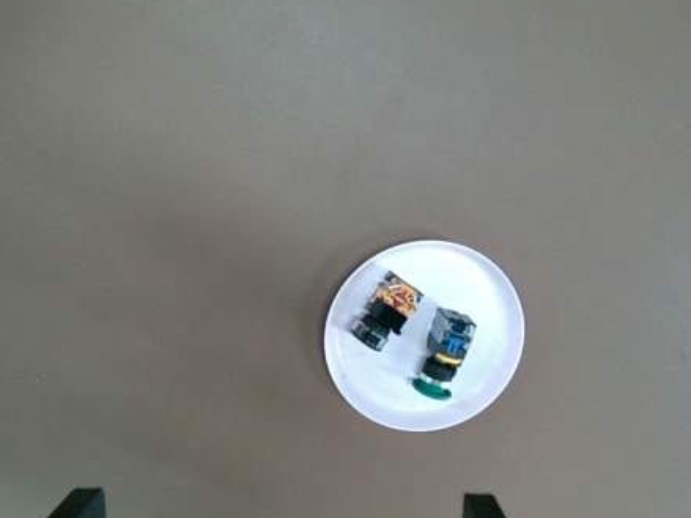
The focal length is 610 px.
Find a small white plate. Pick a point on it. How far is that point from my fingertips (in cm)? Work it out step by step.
Where the fingertips would meet: pixel (289, 507), depth ~ 16.4 cm
Small white plate: pixel (454, 276), depth ~ 56.3 cm
Ahead = object depth - fingertip depth = 56.3 - 16.4 = 39.9 cm
Right of the fingertips ~ 12.6 cm
Down from the fingertips ~ -6.9 cm
Distance = sqrt(ahead**2 + right**2 + down**2) = sqrt(39.9**2 + 12.6**2 + (-6.9)**2) = 42.4 cm
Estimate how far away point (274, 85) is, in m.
0.517
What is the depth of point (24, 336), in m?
0.557
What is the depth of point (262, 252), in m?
0.552
